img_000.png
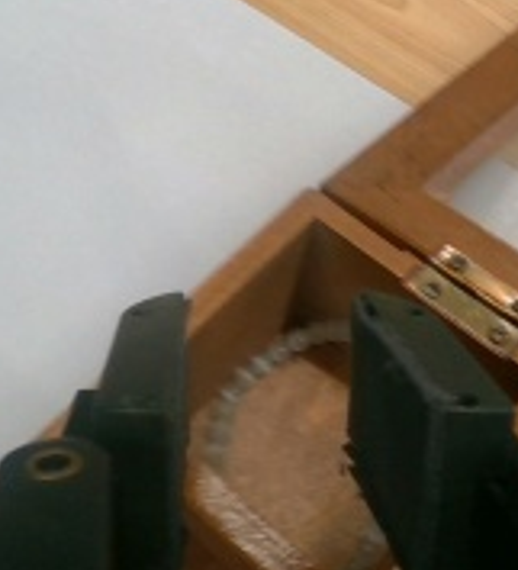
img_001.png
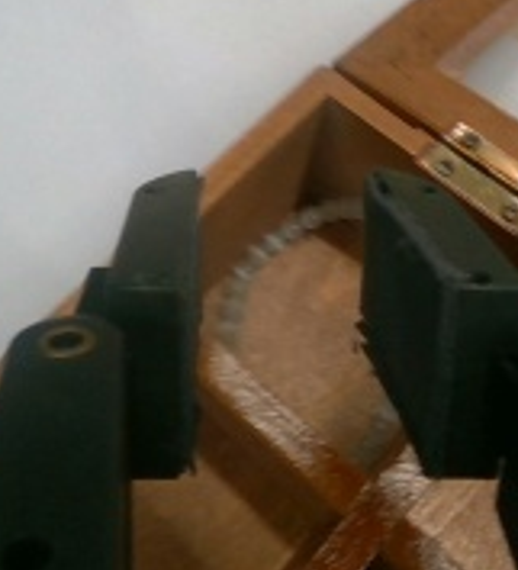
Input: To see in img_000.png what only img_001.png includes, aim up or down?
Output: Down
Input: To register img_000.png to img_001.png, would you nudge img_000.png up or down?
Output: Up
